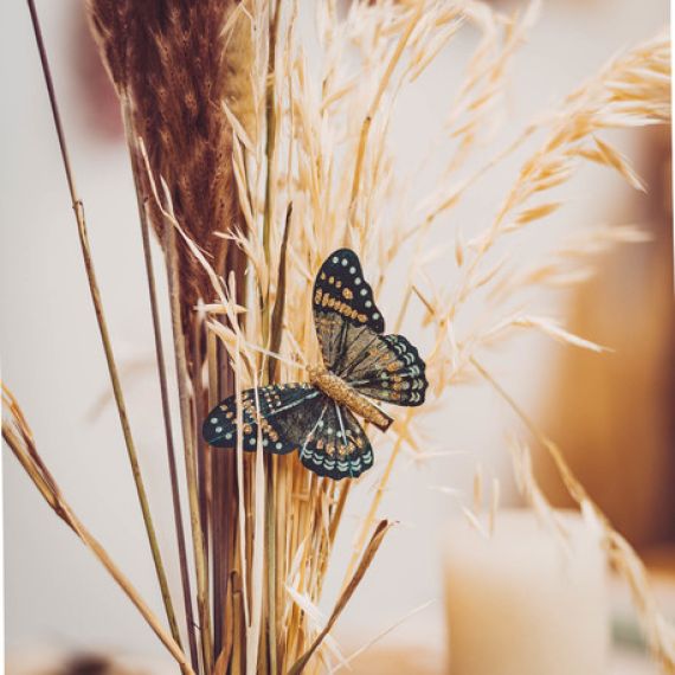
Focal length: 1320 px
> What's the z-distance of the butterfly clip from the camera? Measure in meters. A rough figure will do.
~0.37 meters
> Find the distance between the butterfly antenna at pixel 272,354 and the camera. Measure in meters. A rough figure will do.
~0.37 meters
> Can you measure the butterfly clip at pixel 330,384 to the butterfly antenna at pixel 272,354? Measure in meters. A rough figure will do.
~0.02 meters
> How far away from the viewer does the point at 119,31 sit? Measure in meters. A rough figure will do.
~0.38 meters
